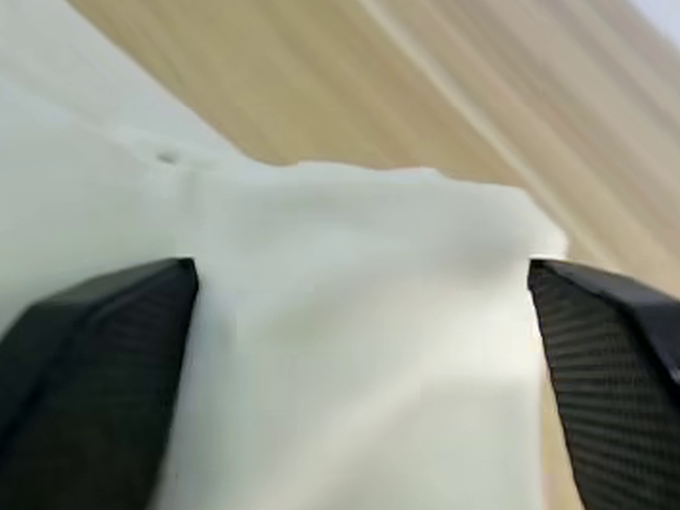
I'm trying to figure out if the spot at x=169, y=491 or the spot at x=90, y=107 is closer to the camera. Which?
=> the spot at x=169, y=491
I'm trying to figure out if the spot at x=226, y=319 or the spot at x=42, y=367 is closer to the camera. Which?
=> the spot at x=42, y=367
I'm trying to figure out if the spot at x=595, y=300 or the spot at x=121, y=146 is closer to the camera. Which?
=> the spot at x=595, y=300
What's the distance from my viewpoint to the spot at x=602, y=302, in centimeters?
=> 7.6 centimeters
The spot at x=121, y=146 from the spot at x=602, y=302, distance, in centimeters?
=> 8.4 centimeters
